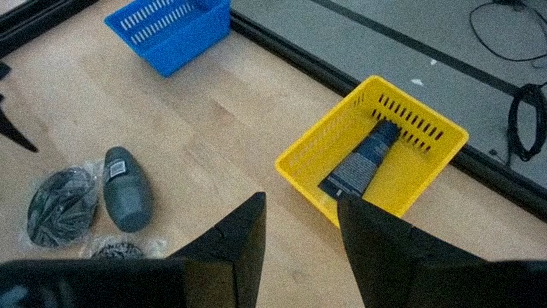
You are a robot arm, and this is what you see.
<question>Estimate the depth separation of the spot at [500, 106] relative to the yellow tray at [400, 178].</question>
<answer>966mm</answer>
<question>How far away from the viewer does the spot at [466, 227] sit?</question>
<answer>275mm</answer>
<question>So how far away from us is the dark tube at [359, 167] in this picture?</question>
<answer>293mm</answer>
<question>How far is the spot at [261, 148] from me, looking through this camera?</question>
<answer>337mm</answer>
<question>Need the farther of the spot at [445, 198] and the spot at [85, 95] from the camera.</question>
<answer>The spot at [85, 95]</answer>
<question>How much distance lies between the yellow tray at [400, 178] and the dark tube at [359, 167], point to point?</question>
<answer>47mm</answer>
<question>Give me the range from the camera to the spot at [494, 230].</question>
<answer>271mm</answer>
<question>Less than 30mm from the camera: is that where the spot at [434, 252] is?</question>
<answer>Nope</answer>
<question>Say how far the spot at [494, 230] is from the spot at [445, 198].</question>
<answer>51mm</answer>
